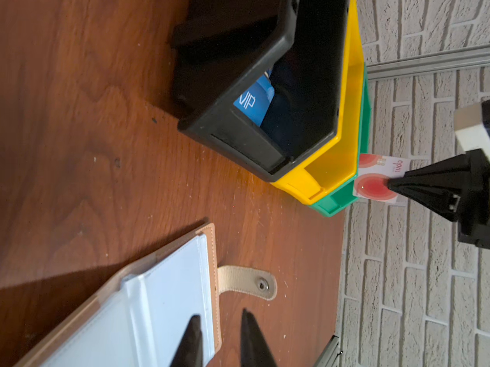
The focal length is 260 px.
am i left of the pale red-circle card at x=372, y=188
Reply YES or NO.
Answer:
YES.
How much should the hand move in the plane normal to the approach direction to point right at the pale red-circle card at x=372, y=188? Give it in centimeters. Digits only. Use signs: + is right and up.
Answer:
[22.0, -9.7]
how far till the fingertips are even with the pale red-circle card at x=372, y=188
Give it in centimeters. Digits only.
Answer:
26.6
